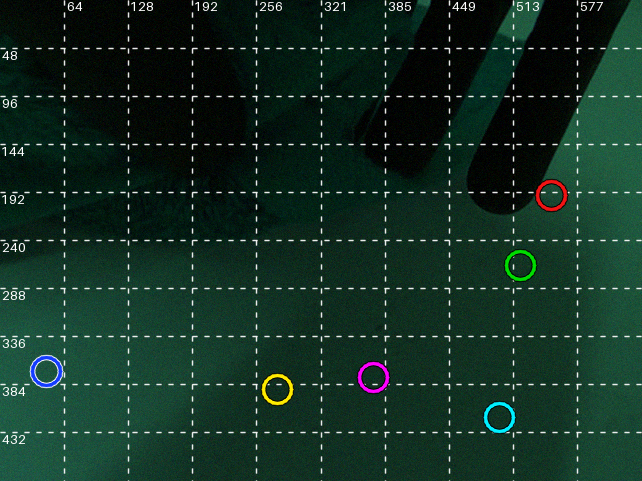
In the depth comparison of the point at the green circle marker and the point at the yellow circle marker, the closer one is the point at the yellow circle marker.
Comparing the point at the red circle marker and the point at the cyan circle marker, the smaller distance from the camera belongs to the point at the cyan circle marker.
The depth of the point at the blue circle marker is eleven centimetres.
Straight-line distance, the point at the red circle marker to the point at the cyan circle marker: nine centimetres.
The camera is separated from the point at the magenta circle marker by twelve centimetres.
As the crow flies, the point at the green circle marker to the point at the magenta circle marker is six centimetres.
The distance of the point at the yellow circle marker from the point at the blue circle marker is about four centimetres.
